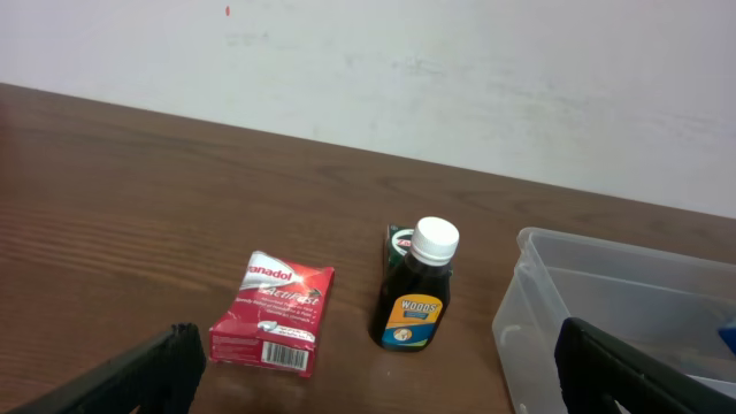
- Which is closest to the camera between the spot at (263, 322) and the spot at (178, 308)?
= spot at (263, 322)
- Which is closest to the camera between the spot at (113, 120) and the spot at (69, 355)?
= spot at (69, 355)
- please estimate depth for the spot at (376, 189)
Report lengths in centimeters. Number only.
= 51.3
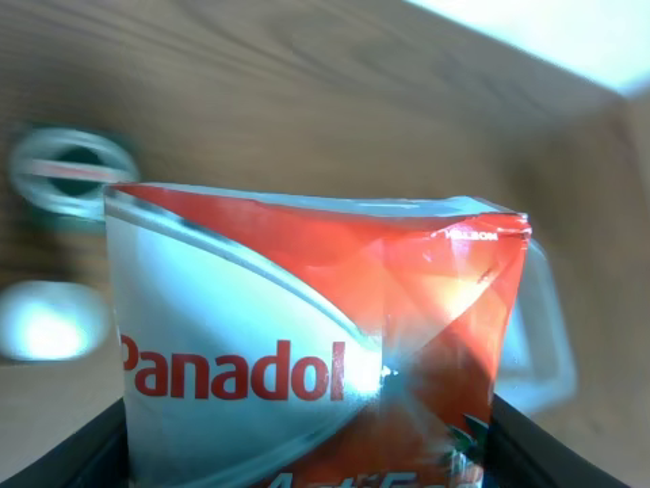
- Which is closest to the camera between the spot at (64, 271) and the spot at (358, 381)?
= spot at (358, 381)
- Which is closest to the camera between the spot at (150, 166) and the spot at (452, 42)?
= spot at (150, 166)
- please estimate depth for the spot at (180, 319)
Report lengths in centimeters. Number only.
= 6.5
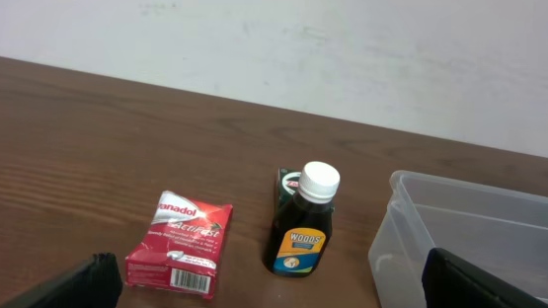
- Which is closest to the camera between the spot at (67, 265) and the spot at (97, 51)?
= spot at (67, 265)
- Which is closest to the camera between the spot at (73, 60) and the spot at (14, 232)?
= spot at (14, 232)
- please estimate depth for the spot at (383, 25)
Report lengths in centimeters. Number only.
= 53.3
